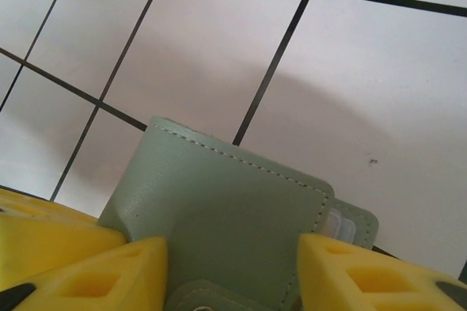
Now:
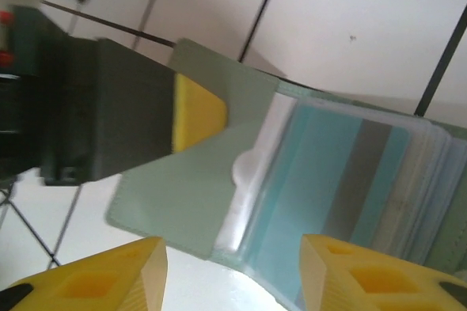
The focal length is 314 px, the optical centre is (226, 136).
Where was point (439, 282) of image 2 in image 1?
on the gripper
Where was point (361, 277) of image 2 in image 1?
on the gripper
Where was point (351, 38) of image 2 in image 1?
[371, 161]
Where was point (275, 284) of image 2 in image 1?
out of view
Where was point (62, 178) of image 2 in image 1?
out of view
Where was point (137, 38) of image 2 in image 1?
[95, 108]
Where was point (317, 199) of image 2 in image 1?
out of view
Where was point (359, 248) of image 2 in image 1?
on the gripper
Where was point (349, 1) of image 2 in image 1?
[367, 113]
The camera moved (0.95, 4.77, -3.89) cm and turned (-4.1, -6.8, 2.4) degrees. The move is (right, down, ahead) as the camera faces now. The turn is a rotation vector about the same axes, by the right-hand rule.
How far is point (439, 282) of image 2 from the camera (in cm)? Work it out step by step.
Same point in image 1: it moves with the camera, so can't triangulate
Estimated depth ≈ 6.2 cm
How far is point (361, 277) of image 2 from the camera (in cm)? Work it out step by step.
Same point in image 1: it moves with the camera, so can't triangulate
Estimated depth ≈ 7.0 cm
